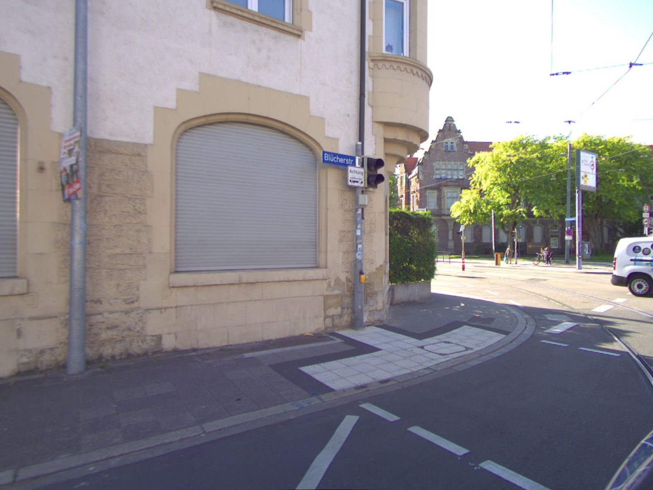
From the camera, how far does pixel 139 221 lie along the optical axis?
220 inches

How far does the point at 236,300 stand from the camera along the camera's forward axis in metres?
6.31

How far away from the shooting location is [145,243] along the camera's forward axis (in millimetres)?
5618

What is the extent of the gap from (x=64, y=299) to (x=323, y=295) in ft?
12.7

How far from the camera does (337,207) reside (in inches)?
290

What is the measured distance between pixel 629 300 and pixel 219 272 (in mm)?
11379

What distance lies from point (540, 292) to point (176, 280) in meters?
12.1

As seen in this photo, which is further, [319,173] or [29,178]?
[319,173]

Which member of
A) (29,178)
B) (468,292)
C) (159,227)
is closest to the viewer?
(29,178)

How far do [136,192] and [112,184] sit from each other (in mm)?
307

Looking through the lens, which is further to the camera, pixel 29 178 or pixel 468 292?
pixel 468 292

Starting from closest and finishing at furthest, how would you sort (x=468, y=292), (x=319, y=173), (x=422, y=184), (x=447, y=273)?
1. (x=319, y=173)
2. (x=468, y=292)
3. (x=447, y=273)
4. (x=422, y=184)

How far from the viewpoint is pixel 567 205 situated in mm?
41025

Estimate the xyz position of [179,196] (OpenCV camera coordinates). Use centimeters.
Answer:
(-220, -70, 607)

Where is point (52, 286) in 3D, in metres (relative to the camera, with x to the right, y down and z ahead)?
(-3.40, 0.50, 5.06)

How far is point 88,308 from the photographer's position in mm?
5246

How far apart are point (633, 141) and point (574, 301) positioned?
38.1m

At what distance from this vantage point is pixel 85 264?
5240 millimetres

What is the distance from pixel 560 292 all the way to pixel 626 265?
2.13m

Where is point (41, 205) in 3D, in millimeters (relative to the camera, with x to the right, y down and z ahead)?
(-3492, -470, 4994)

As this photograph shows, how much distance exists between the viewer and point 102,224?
5316mm

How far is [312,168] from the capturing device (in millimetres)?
7324

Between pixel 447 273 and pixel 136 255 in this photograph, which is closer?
pixel 136 255
